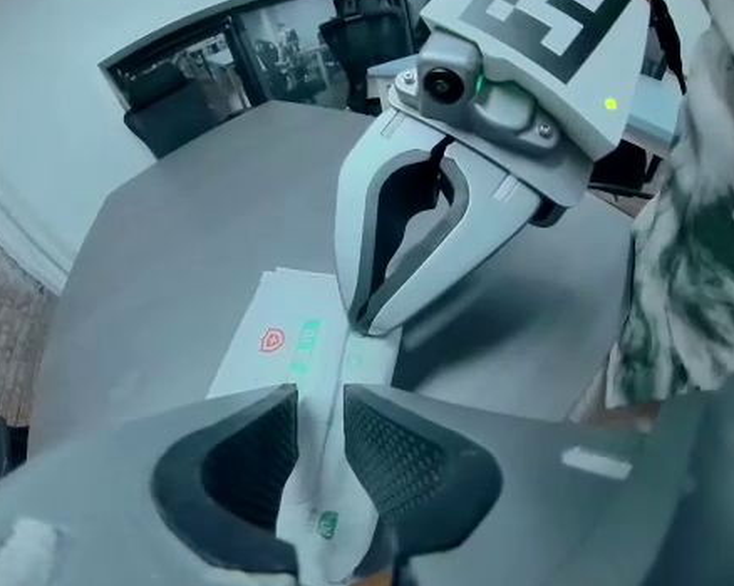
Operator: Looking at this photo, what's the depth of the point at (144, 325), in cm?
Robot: 22.1 cm
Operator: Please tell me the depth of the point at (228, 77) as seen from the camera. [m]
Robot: 1.242 m
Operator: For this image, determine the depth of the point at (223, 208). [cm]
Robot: 34.0 cm
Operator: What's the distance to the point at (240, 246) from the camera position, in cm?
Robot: 27.6 cm
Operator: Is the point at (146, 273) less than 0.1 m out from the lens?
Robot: No
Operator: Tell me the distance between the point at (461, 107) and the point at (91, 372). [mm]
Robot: 414 mm
